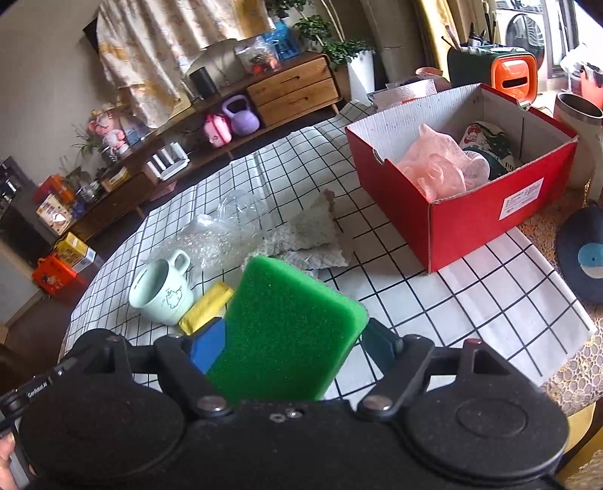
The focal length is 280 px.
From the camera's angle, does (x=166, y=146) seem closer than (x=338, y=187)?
No

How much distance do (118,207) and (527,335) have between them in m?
2.16

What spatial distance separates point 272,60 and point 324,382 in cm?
178.7

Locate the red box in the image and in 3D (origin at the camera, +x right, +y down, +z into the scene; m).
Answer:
(471,226), at (0.180, -0.031, 0.246)

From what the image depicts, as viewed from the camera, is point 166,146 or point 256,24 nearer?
point 256,24

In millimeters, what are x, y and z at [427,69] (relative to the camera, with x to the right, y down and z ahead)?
(319, -451, 513)

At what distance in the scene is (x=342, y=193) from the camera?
1.418 feet

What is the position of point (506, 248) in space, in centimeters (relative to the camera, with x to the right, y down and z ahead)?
(25.1, -0.9, 26.6)

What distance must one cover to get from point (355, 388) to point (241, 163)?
564 mm

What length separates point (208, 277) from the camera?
1.403 ft

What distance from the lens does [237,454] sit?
4.3 centimetres

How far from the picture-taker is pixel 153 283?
40.1cm

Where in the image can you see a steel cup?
(577, 124)

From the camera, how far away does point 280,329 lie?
4.59 inches

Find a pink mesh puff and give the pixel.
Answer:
(437, 170)

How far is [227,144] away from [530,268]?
67.92 inches

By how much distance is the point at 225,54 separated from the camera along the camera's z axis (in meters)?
1.47

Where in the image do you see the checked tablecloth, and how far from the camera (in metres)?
[433,302], 0.271 metres

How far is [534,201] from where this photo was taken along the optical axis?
24.6 cm

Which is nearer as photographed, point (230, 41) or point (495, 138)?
point (495, 138)

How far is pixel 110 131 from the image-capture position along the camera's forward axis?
1522 millimetres

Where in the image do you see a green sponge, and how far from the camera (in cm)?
[286, 332], 11.5 cm

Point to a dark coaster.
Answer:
(584, 256)
